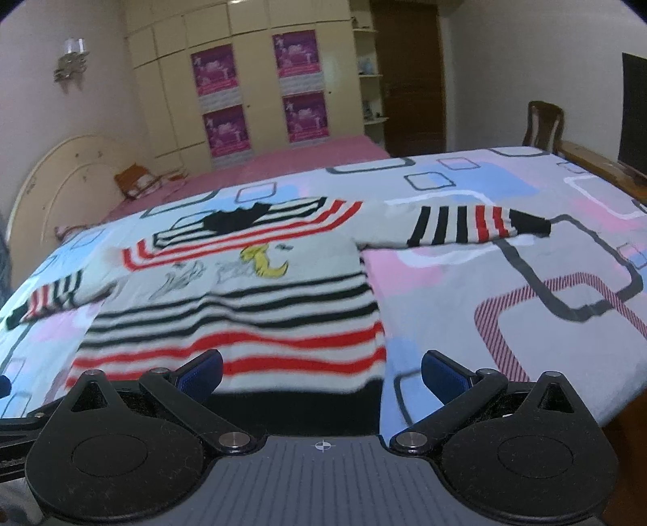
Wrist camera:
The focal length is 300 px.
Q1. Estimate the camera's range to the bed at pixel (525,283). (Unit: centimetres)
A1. Maybe 29.3 centimetres.

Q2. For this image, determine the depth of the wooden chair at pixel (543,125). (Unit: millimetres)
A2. The camera is 1561 millimetres from the wooden chair at pixel (543,125).

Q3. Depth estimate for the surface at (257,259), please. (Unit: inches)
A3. 17.3 inches, roughly.

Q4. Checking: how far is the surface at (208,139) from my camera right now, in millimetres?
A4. Close to 2429 millimetres.

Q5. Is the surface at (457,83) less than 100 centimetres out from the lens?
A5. No.

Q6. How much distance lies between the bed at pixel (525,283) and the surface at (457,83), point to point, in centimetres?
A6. 336.8 centimetres or so.

